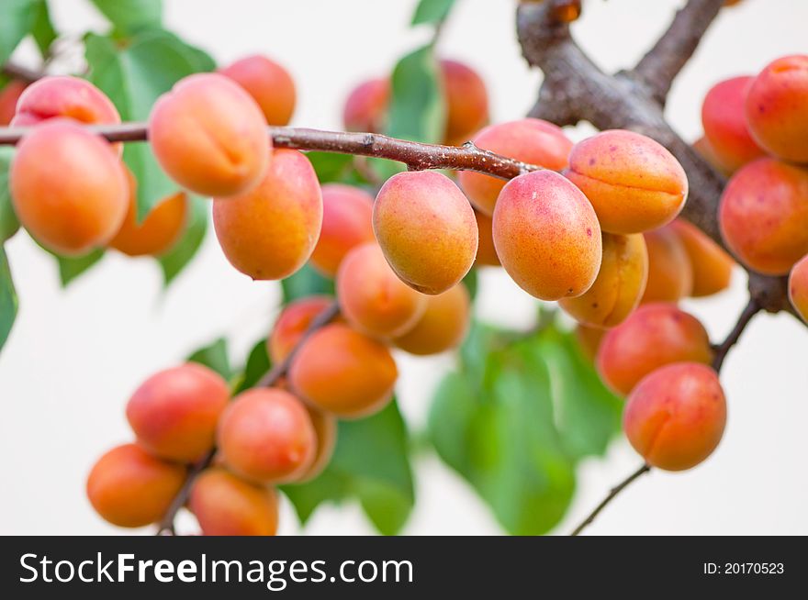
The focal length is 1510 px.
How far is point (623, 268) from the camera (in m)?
0.661
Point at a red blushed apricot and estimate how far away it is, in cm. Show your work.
Pixel: (68, 187)
Edge pixels: (43, 124), (93, 248)
Size in the image = √((93 - 43)² + (248 - 124)²) = 134 px
Real size ≈ 4.7 cm
Distance = focal length · real size / size in the image = 1510 · 4.7 / 134 = 53.0 cm
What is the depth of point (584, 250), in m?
0.587
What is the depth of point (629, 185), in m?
0.616
